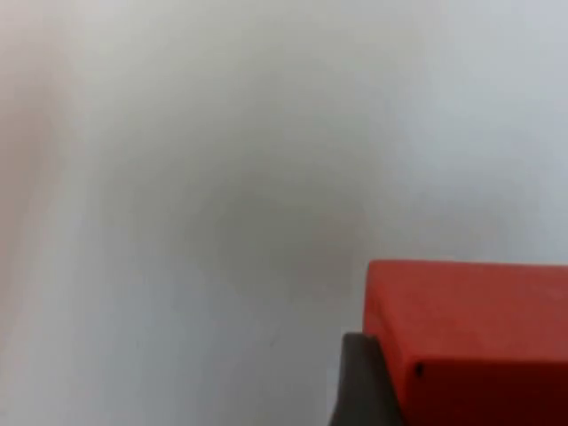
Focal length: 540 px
If I'm looking through this camera, how far away is the point at column 94, row 86? Round it.

It's about 17 centimetres away.

Would you say the point at column 539, row 235 is behind the point at column 481, row 359, depth-wise, from the camera's view?

yes

please estimate depth for the point at column 194, row 247
Round it.

About 18 centimetres.

